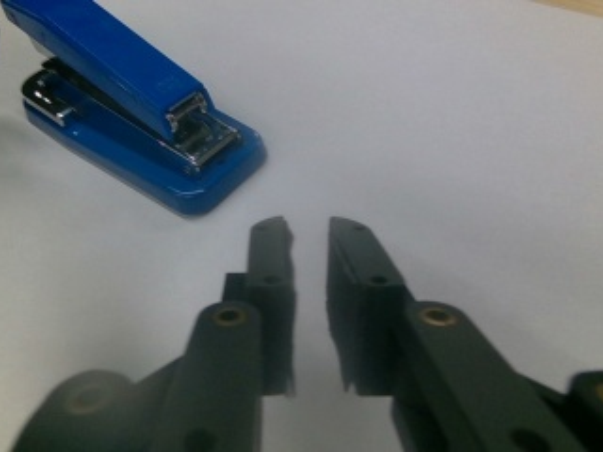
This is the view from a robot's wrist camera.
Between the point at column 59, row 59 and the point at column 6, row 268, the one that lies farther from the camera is the point at column 59, row 59.
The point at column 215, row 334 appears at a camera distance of 0.065m.
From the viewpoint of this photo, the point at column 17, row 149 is 0.190m away.
